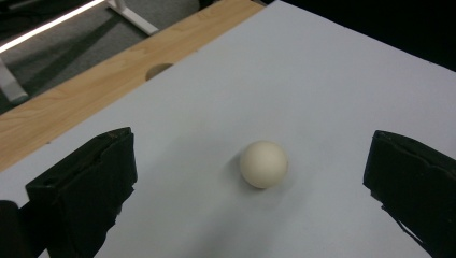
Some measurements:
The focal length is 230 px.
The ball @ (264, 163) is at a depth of 18 centimeters.
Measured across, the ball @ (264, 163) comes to 4 centimeters.
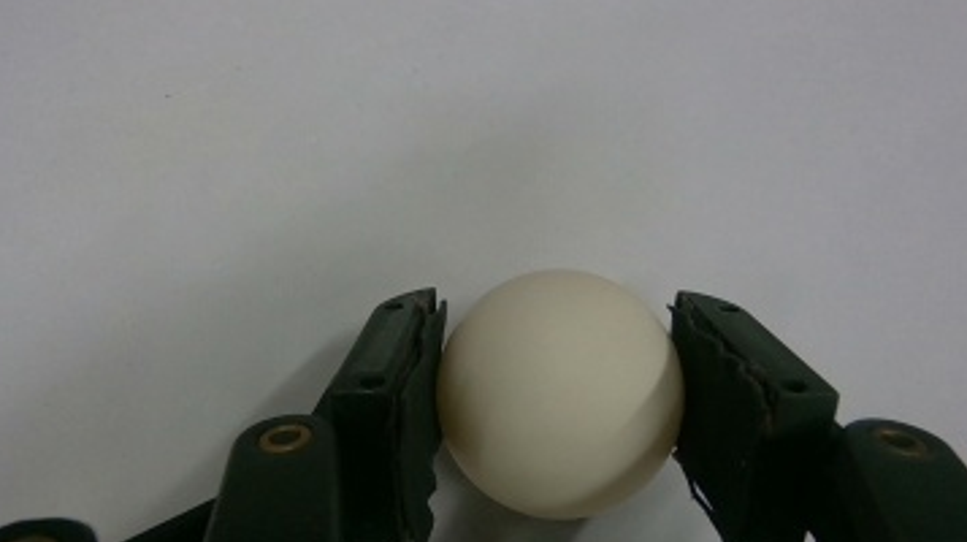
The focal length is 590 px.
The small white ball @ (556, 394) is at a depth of 7 centimeters.
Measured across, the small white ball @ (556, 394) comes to 3 centimeters.
